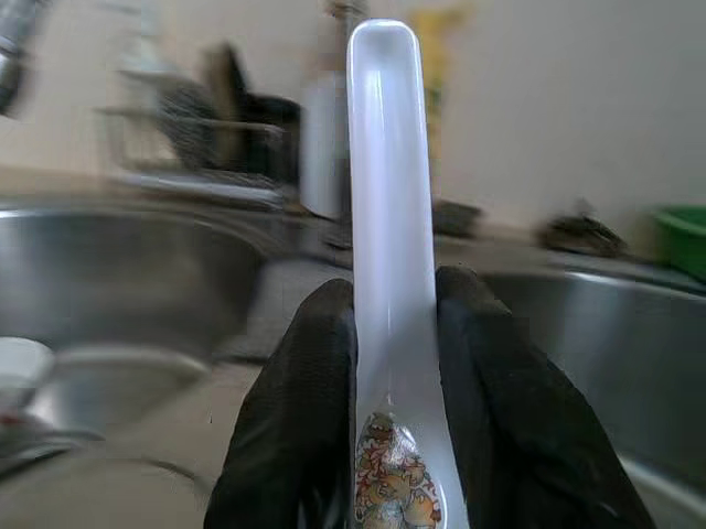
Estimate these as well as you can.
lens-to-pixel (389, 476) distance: 9.4 centimeters
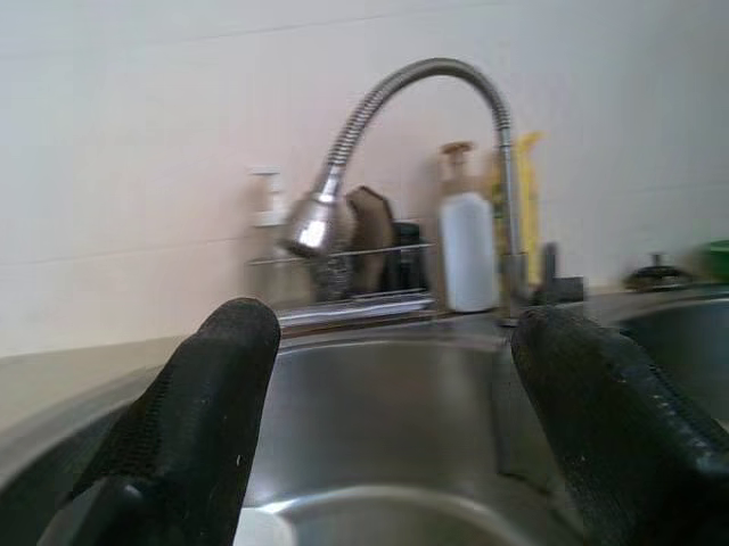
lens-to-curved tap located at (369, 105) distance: 36.6 centimeters
